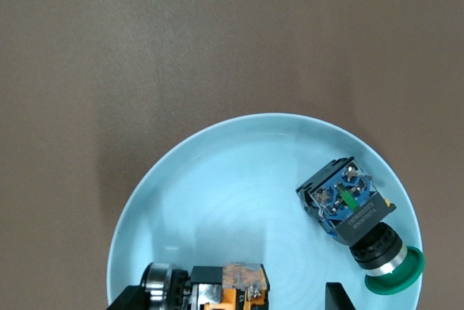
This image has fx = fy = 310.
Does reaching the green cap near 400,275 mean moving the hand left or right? right
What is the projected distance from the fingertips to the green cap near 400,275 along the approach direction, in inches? 0.3
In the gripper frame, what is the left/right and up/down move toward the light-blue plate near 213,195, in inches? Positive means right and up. [-0.6, 1.9]
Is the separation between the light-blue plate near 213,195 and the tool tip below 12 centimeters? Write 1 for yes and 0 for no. 1
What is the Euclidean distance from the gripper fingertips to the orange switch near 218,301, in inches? 0.6
